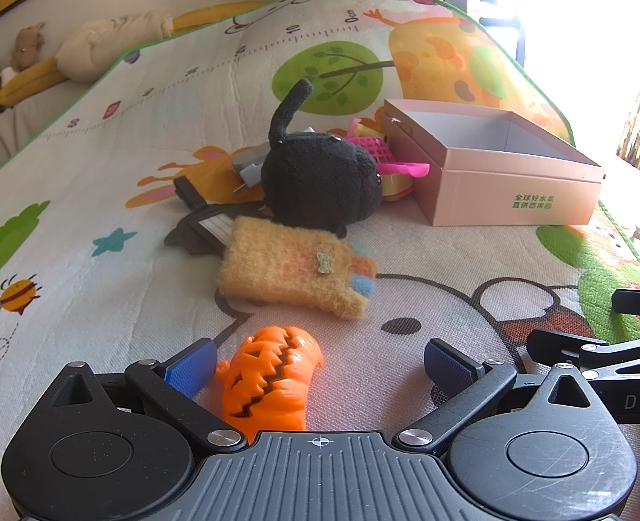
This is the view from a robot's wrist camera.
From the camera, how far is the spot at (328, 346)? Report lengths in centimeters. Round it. In this image, the depth of the spot at (328, 346) is roughly 16 centimeters.
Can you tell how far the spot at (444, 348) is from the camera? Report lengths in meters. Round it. The spot at (444, 348) is at a depth of 0.12 meters.
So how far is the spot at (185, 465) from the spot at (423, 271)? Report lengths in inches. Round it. Measured in 3D, the distance from the spot at (185, 465) to the spot at (423, 271) is 7 inches.
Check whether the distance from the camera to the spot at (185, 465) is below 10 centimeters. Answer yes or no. Yes
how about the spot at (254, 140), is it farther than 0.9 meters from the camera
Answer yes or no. No
